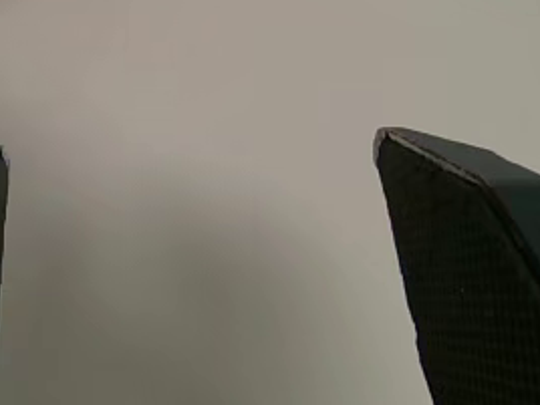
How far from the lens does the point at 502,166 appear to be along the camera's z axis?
87 mm

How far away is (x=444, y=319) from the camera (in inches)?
3.51

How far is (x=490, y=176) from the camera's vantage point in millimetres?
83

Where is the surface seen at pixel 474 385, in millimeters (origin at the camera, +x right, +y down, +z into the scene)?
(19, 17, 83)

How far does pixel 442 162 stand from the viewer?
0.09m

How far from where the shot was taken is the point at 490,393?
8.0cm

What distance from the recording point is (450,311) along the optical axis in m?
0.09

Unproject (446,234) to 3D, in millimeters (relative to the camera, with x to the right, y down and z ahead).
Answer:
(18, 3, 88)

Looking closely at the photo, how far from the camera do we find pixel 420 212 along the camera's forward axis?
0.10 meters

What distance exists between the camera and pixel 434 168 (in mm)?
91

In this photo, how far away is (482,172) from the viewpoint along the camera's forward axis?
0.08 metres
